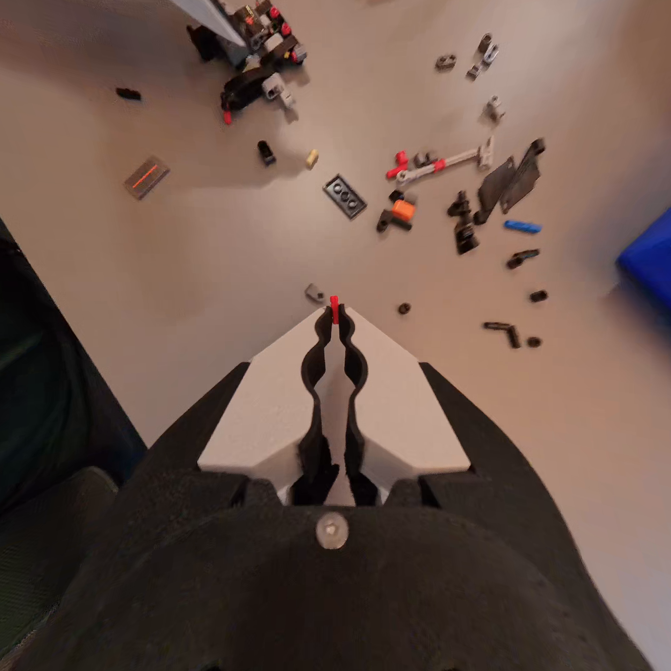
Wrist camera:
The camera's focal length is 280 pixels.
Q: camera to the spot at (149, 235) distance pls
A: Approximately 20.6 cm
Q: closest to cam between the spot at (465, 330) and the spot at (83, 434)?
A: The spot at (465, 330)
Q: What's the length of the vector from the spot at (164, 59) to the spot at (149, 235)?
A: Approximately 14.0 cm
Q: What's the z-distance of the spot at (277, 261) from the camera?
A: Approximately 20.4 cm
Q: From this vantage point, how far off is the spot at (131, 18)?
A: Approximately 21.9 cm
